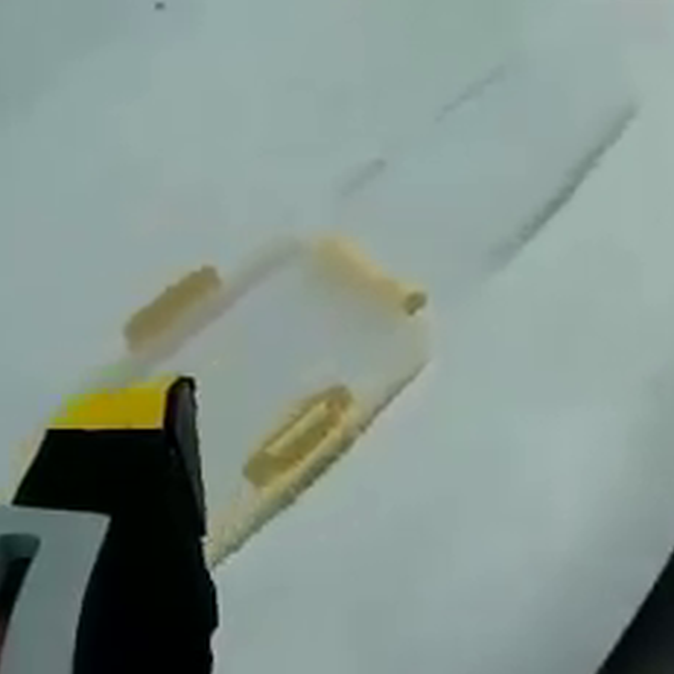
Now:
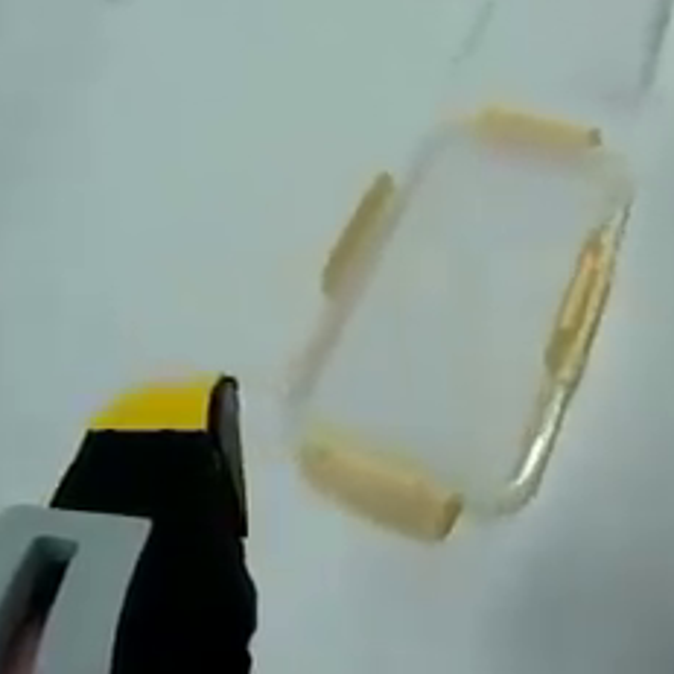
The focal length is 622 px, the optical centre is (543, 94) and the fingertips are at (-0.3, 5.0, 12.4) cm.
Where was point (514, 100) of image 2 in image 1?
[359, 243]
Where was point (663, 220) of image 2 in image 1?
[439, 398]
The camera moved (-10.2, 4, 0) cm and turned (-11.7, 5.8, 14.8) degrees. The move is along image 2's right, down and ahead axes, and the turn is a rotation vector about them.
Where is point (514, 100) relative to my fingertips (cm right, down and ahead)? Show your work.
In image 1: (359, 243)
Lens distortion: small
With the camera's turn undone = (359, 243) rotated by (11.7, -5.8, -14.8) degrees = (325, 167)
Parallax in x = 325 − 514 = -189 px
Pixels from centre = 325 − 543 = -218 px
Depth = (focal length × move right − pixels from centre × move ahead) ÷ parallax = (622 × (-10.2) − (-218) × 0) ÷ (-189) = (-6344.4 − 0) ÷ (-189) = -6344.4 ÷ (-189) = 33.6 cm
Right of the camera = (x − centre x) × depth ÷ focal length = (514 − 543) × 33.6 ÷ 622 = -1.6 cm
Down from the camera = (y − centre y) × depth ÷ focal length = (100 − 94) × 33.6 ÷ 622 = 0.3 cm
Offset = (right, down, depth) − fingertips = (-1.6, 0.3, 33.6) − (-0.3, 5.0, 12.4) = (-1.3, -4.7, 21.2) cm
Between the fingers? no
